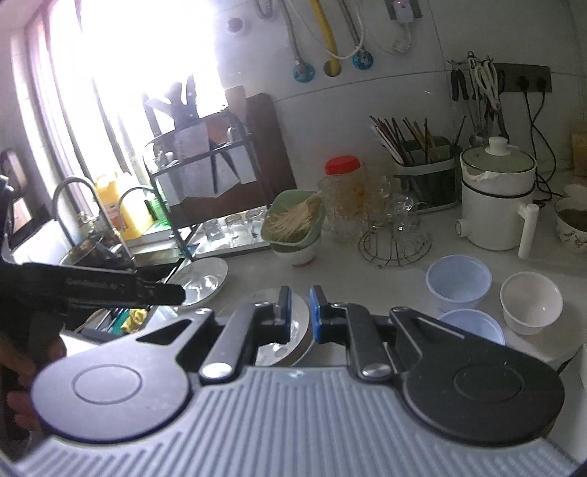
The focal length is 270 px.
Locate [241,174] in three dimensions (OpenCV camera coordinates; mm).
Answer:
(-137, -127, 627)

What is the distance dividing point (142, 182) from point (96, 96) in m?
0.442

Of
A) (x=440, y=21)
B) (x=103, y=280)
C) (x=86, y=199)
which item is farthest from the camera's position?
(x=86, y=199)

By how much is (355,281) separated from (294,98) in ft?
1.579

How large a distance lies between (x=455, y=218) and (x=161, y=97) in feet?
2.610

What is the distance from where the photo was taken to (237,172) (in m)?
0.625

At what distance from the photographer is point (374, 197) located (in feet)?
1.909

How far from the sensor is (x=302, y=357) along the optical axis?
368mm

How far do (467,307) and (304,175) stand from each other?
54.2cm

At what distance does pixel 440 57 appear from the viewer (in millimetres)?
540

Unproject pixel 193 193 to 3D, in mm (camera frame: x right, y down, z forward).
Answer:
(-273, -90, 660)

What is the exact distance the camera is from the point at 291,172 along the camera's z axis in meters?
0.705

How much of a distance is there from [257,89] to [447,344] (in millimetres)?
733

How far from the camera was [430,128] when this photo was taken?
638 millimetres

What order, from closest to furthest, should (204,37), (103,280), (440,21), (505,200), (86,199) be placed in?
(103,280) → (505,200) → (440,21) → (204,37) → (86,199)

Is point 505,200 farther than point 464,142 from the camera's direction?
No

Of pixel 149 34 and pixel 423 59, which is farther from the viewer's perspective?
pixel 149 34

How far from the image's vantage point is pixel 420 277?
0.482m

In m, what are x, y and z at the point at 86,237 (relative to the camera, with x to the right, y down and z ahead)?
(-1.018, 0.043, 1.013)

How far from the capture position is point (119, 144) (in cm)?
89.4

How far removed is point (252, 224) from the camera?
759 mm

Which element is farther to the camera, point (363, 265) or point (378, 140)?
point (378, 140)

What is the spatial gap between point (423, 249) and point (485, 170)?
0.716 feet
